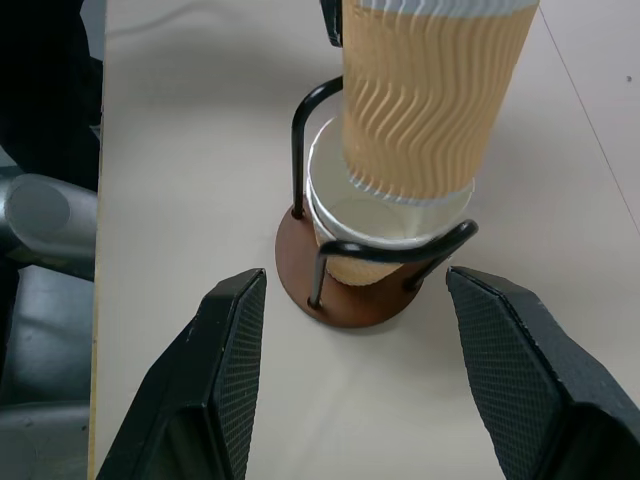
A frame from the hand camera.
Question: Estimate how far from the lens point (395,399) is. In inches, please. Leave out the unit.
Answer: 9.9

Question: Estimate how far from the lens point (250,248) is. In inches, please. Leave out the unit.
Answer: 10.9

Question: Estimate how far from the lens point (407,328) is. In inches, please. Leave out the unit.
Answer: 10.5

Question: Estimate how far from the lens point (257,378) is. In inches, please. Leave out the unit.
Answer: 3.4

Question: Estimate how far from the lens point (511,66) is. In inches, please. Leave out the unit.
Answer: 4.5

